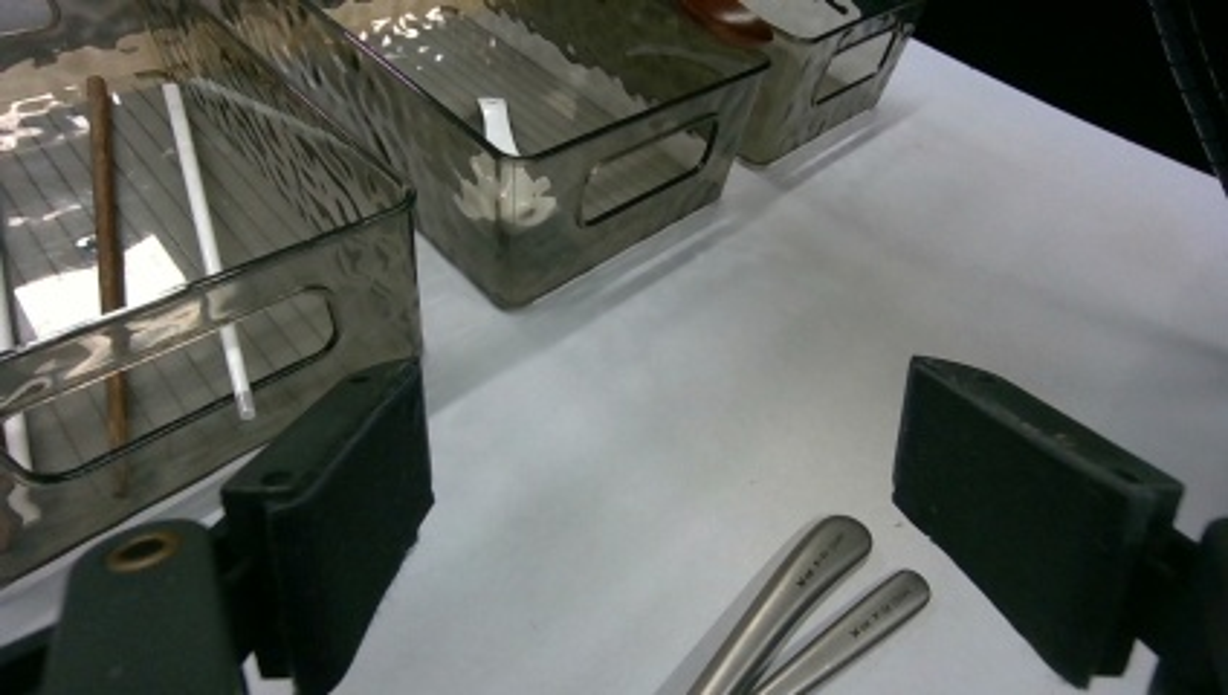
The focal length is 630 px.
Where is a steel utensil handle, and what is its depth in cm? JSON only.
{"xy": [829, 551], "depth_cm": 21.9}
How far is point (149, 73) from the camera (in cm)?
33.7
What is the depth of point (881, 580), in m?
0.216
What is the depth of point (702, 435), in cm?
24.4
